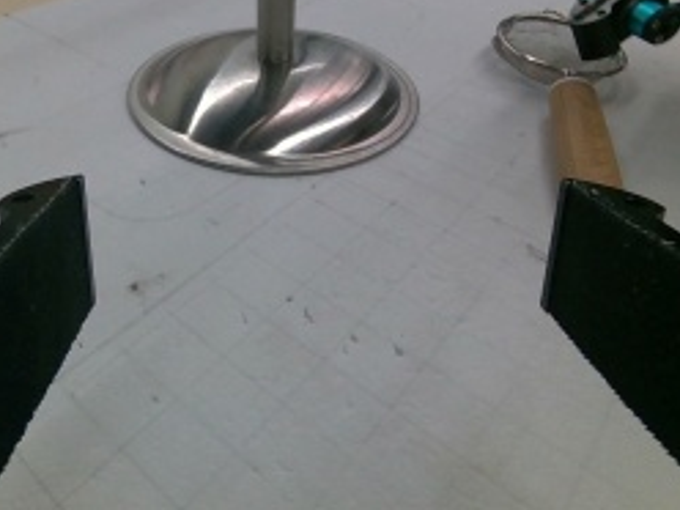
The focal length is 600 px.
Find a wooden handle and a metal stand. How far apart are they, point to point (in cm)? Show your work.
Wooden handle: at (585, 152), depth ≈ 25.6 cm
Metal stand: at (270, 100), depth ≈ 29.5 cm
Gap across the image ≈ 13.8 cm
Depth gap = 29.5 − 25.6 = 3.9 cm
Straight-line distance = √(gap across the image² + depth gap²) = √(13.8² + 3.9²) = 14.3 cm
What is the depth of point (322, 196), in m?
0.25
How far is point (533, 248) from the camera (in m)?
0.23
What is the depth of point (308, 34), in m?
0.35
